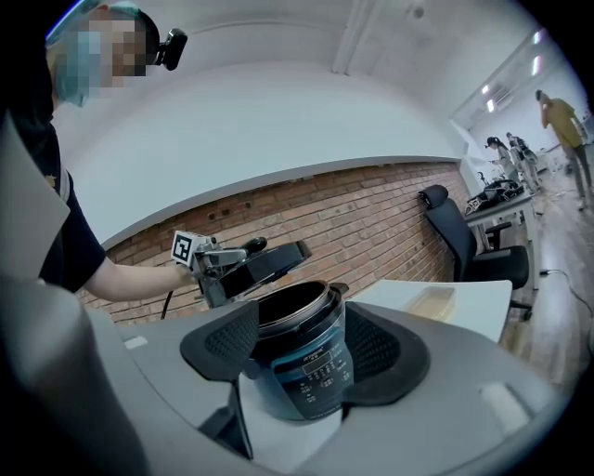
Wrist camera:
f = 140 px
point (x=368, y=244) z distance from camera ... 29 inches.
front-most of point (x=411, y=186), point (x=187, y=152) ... Point (x=187, y=152).
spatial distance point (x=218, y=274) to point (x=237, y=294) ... 5 inches.
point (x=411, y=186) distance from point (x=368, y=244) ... 28 inches.
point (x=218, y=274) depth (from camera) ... 11 inches.
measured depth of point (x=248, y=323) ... 3 inches.
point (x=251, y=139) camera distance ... 24 inches.
